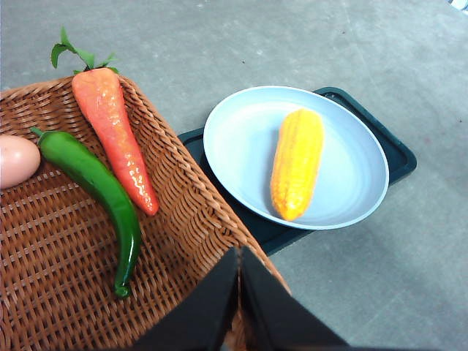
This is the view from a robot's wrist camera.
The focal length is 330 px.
**Question:** After rotating the frame by 180°, which direction from the egg @ 20,155, left or right, would you look to find the yellow cob?
a. right b. left
**Answer:** b

**Question:** In the camera image, is it false that the yellow cob isn't on the green chili @ 61,149's left?
a. no b. yes
**Answer:** a

**Question:** For a grab at the centre of this view, which way should the robot correct to get the egg @ 20,155, right or left?
a. left b. right
**Answer:** a

